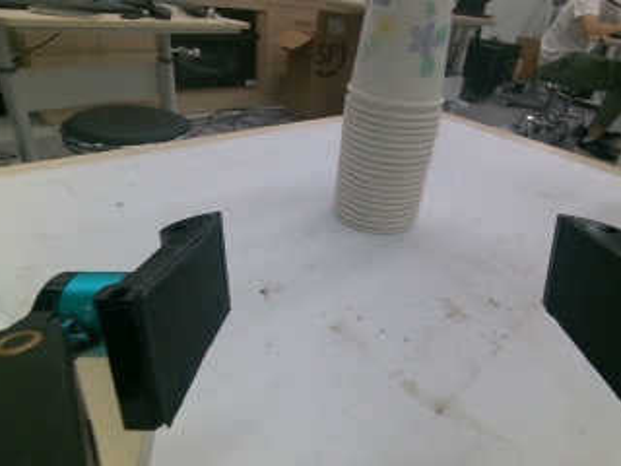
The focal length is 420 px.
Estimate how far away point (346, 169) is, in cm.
32.2
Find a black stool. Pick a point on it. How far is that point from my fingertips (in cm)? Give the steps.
Where the fingertips would meet: pixel (385, 260), depth ≈ 11.4 cm
Black stool: pixel (113, 127), depth ≈ 106.1 cm
Ahead = object depth - fingertip depth = 106.1 - 11.4 = 94.7 cm
Right of the fingertips ≈ -60.8 cm
Down from the fingertips ≈ -27.5 cm
Straight-line distance = √(ahead² + right² + down²) = √(94.7² + (-60.8)² + (-27.5)²) = 115.8 cm
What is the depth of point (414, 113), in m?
0.29
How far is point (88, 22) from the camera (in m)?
1.14
